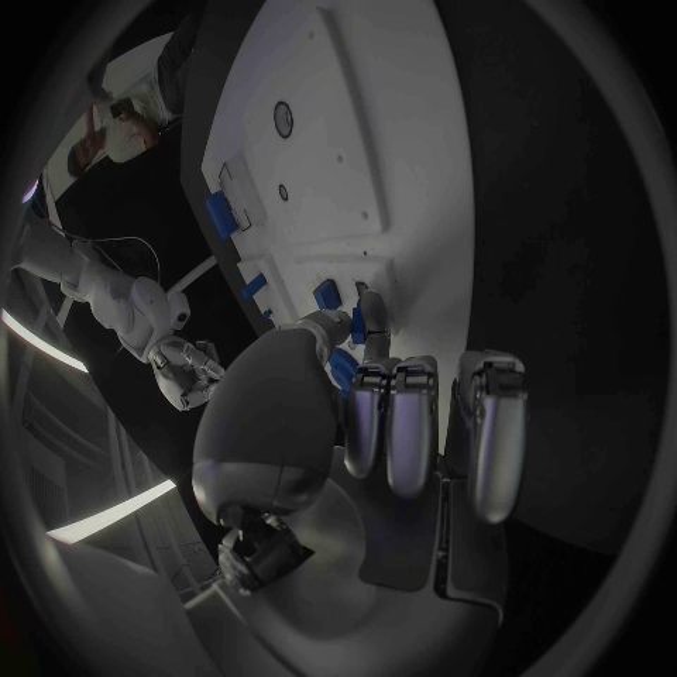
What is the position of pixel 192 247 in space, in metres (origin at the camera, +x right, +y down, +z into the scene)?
(-1.268, -0.632, 1.289)

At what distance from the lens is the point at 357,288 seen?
15.2 centimetres

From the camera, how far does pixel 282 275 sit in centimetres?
25.9

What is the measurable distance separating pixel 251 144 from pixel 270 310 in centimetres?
24.1

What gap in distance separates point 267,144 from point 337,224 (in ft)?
0.287

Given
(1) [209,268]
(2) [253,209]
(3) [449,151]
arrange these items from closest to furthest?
(3) [449,151]
(2) [253,209]
(1) [209,268]

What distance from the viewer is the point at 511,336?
0.093m

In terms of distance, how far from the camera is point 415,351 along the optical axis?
15.8 centimetres

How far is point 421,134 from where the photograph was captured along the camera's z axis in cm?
6.7

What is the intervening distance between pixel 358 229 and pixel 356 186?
23 millimetres

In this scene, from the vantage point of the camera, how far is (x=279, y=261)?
24.1cm

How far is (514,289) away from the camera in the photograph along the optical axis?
3.11 inches

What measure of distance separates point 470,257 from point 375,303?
65 mm

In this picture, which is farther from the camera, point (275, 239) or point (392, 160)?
point (275, 239)

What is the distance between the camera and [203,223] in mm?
463

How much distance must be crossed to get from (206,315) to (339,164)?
1.873 meters

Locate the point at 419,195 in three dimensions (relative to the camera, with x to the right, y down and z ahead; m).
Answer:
(0.041, -0.061, 0.086)

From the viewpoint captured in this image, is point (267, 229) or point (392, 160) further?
point (267, 229)

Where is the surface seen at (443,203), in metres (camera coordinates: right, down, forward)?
(0.051, -0.055, 0.080)

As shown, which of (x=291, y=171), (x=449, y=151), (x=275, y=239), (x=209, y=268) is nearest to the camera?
(x=449, y=151)

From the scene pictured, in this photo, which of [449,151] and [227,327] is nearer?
[449,151]

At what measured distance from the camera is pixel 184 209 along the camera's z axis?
104.5 cm

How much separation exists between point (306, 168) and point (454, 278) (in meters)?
0.112
